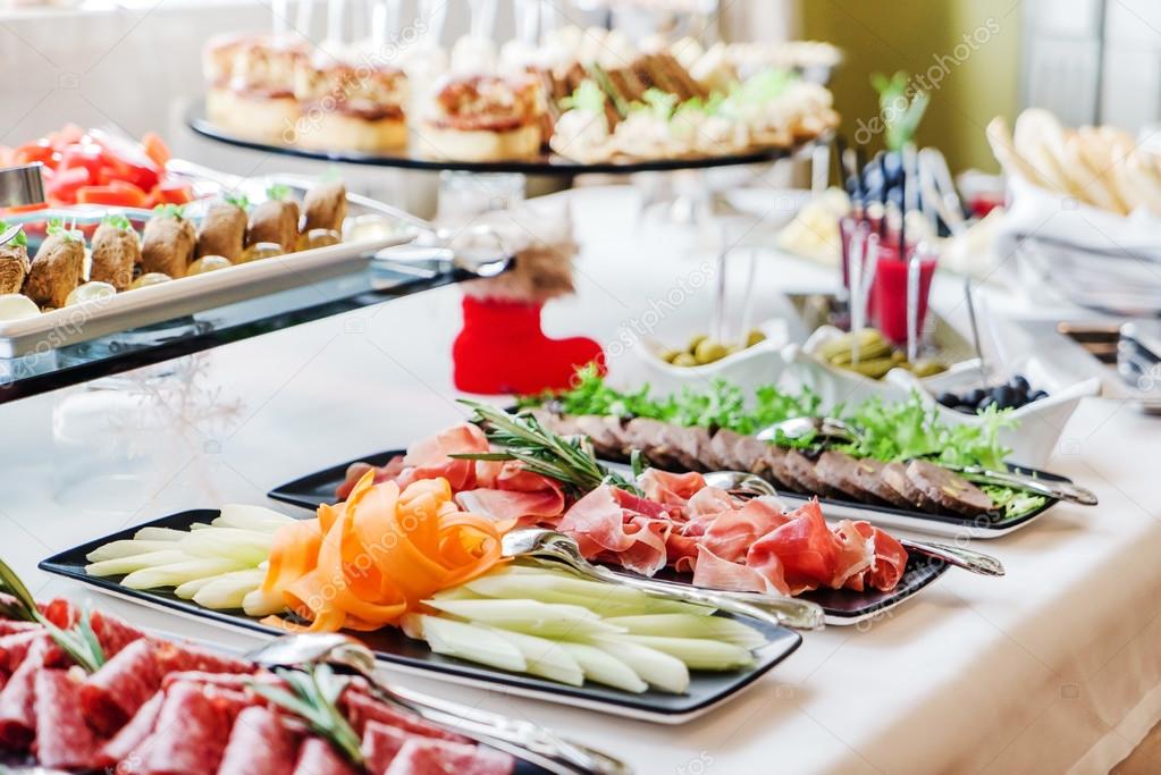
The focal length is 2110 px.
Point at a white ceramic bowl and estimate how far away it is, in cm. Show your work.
Location: (1026, 417)
Opposite edges: (888, 377), (1068, 417)
Size in pixels = √((1068 - 888)² + (417 - 377)²) = 184 px
Real size ≈ 10.9 cm
Depth = focal length × real size / size in pixels = 2110 × 10.9 / 184 = 125.0 cm
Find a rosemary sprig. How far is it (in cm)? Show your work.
Location: (543, 451)
Opposite edges: (461, 402), (640, 493)
Size in pixels = √((640 - 461)² + (493 - 402)²) = 201 px
Real size ≈ 10.6 cm
Depth = focal length × real size / size in pixels = 2110 × 10.6 / 201 = 111.3 cm
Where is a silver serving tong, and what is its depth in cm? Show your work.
Location: (657, 588)
Opposite edges: (502, 539), (822, 623)
Size in pixels = √((822 - 502)² + (623 - 539)²) = 331 px
Real size ≈ 15.3 cm
Depth = focal length × real size / size in pixels = 2110 × 15.3 / 331 = 97.5 cm
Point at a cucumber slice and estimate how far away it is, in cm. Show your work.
Location: (528, 616)
Opposite edges: (423, 603), (623, 630)
Size in pixels = √((623 - 423)² + (630 - 603)²) = 202 px
Real size ≈ 9.0 cm
Depth = focal length × real size / size in pixels = 2110 × 9.0 / 202 = 94.0 cm
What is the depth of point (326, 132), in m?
1.84
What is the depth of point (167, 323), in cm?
115.6
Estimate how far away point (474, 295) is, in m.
1.40
